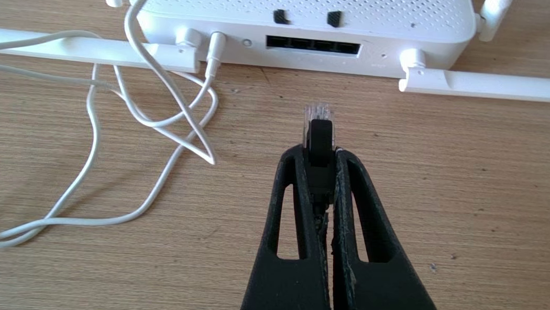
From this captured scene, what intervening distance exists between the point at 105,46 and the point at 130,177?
74mm

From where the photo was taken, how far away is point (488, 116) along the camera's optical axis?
8.06 inches

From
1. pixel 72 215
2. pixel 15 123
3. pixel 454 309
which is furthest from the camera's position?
pixel 15 123

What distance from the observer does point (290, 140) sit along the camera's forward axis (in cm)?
19.6

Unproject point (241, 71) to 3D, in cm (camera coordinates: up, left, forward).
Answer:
(5.3, 2.1, 21.9)

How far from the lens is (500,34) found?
9.31 inches

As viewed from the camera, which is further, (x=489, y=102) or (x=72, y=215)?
(x=489, y=102)

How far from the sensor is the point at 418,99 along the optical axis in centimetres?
21.1

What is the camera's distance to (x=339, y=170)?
0.106 meters

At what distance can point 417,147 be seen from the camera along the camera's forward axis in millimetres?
195

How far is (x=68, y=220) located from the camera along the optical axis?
0.168 meters

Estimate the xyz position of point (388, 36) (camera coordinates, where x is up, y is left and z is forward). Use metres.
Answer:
(0.066, -0.064, 0.189)

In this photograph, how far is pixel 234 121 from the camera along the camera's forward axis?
201 millimetres

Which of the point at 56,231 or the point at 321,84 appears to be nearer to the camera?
the point at 56,231

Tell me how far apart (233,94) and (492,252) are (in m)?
0.168

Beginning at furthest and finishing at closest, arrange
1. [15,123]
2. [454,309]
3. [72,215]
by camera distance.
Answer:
[15,123], [72,215], [454,309]

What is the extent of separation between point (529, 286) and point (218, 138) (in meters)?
0.179

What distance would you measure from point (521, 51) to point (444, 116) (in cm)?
8.6

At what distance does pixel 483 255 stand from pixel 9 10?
331 millimetres

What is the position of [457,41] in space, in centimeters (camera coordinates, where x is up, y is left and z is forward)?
(6.4, -10.3, 18.8)

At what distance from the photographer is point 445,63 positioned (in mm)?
203

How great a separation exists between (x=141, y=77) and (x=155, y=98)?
1.9cm

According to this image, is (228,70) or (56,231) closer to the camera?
(56,231)
